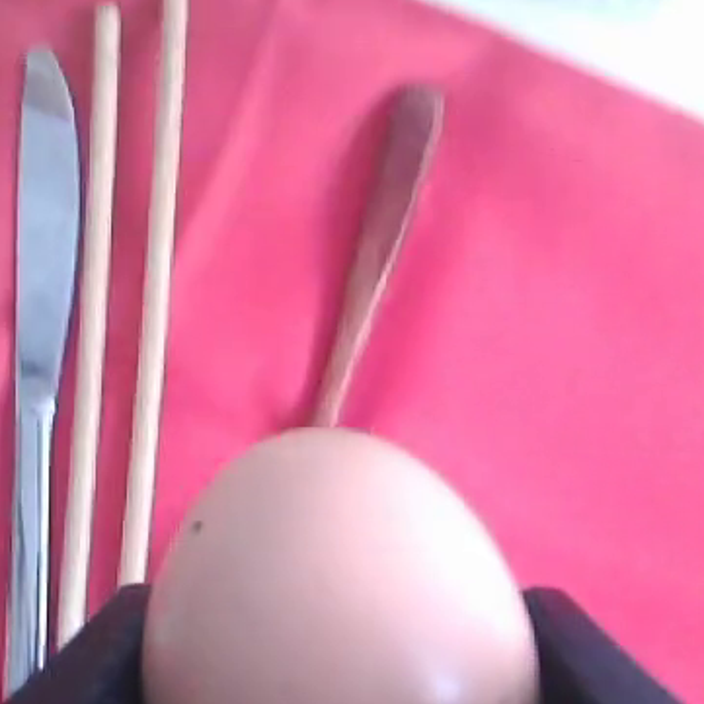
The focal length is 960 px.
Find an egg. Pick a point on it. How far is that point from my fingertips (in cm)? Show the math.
Where the fingertips would meet: pixel (347, 659), depth: about 12.0 cm
Egg: pixel (342, 675), depth: about 8.7 cm
Forward = object depth - fingertip depth = 8.7 - 12.0 = -3.3 cm
Right of the fingertips: about -0.1 cm
Down from the fingertips: about -0.8 cm
Distance = sqrt(forward^2 + right^2 + down^2) = sqrt((-3.3)^2 + (-0.1)^2 + (-0.8)^2) = 3.4 cm
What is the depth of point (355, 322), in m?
0.271
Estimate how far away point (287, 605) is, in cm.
9.1
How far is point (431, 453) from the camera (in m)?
0.269
